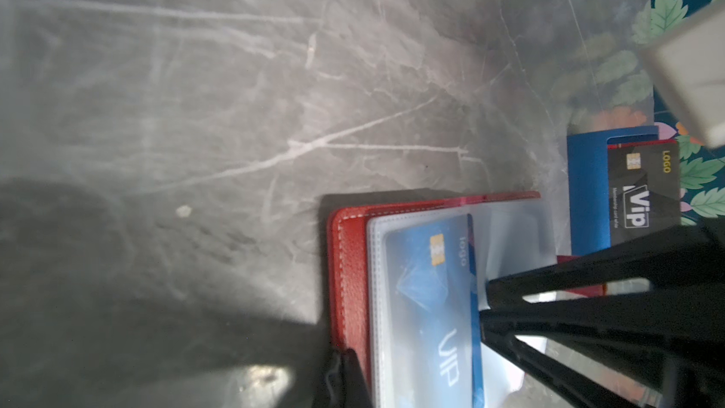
Prompt: If the end effector should aim straight at the light blue credit card at pixel (430, 307), what in-plane move is needed? Tell me briefly.
Response: The move is 3.0 cm to the right and 0.6 cm up.

Prompt: With respect to the gripper, is the dark credit card at pixel (645, 190) located on the left or on the right? Tell me briefly.
Response: Right.

Prompt: Moving forward 3 cm along where it's aimed, does the hand stay short of the light blue credit card at pixel (430, 307)?
Response: nope

Prompt: how far is the hand from the blue tray at pixel (587, 190) at the finger tips
Tell me briefly.
Response: The blue tray at pixel (587, 190) is 23.4 cm away.

Prompt: Tell me the along-axis distance from the gripper's tips to the dark credit card at pixel (645, 190). Tell me briefly.
Response: Still 13.4 cm.

